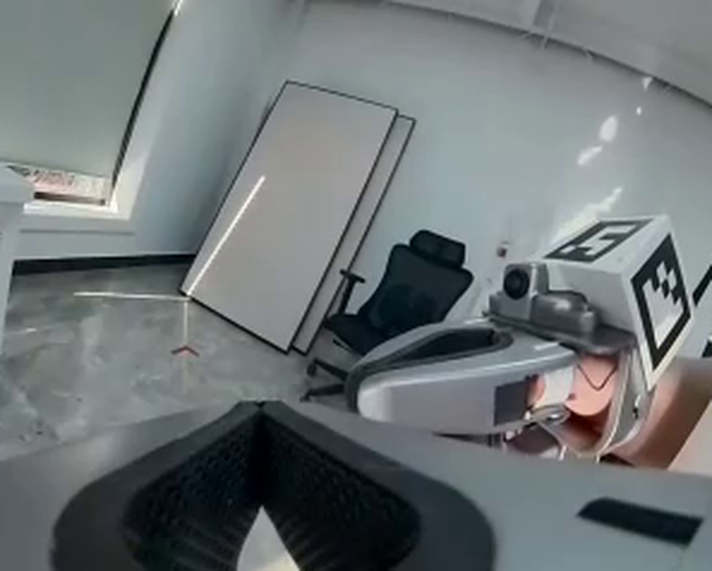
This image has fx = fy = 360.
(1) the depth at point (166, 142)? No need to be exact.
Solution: 7 feet.
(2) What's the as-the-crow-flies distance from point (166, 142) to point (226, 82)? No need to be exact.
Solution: 3 feet.
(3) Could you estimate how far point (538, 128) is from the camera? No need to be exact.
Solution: 9 feet.
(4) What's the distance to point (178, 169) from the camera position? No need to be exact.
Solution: 8 feet.
